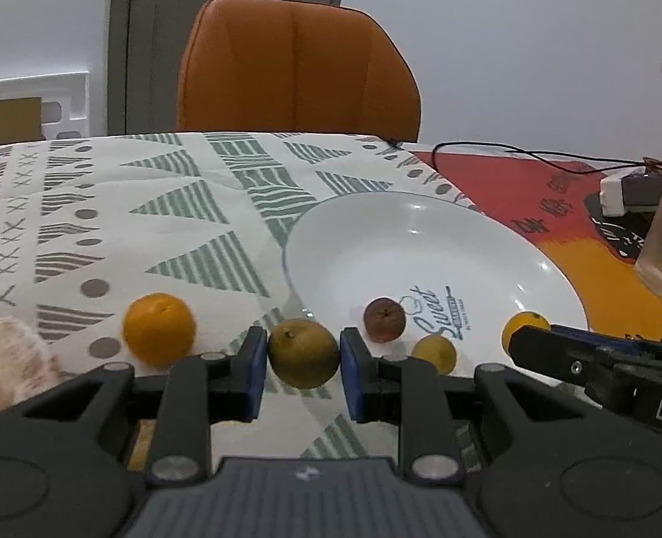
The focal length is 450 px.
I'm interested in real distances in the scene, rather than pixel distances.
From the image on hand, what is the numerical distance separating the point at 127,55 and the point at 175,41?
0.183 metres

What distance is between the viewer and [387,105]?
0.809 meters

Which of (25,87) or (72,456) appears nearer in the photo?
(72,456)

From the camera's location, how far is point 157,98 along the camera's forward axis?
149.7 centimetres

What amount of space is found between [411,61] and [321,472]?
1407mm

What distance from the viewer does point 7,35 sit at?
108.7 centimetres

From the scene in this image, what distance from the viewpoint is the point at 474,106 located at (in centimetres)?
108.3

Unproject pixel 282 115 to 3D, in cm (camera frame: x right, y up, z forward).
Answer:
(-8.6, 27.8, 76.9)

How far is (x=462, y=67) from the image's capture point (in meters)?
1.085

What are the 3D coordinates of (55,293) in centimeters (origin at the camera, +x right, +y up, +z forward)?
(-16.9, -1.8, 23.6)

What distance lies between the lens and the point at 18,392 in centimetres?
16.7

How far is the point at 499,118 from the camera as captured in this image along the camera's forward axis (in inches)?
39.89

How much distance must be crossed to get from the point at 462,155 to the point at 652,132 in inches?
16.90

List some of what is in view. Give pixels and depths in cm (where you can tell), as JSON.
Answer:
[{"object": "orange chair", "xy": [299, 67], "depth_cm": 75.8}, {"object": "small yellow fruit", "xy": [436, 352]}, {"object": "peeled citrus", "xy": [9, 353], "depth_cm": 18.1}, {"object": "dark red fruit", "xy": [385, 318], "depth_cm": 25.4}, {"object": "greenish-brown fruit", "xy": [303, 352], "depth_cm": 13.7}, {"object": "white plate", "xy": [430, 228], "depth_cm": 35.1}]

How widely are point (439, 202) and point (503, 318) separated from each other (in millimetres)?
113

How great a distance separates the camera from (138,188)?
1.170 feet

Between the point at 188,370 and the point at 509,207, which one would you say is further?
the point at 509,207

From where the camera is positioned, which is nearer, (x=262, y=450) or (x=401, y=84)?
(x=262, y=450)
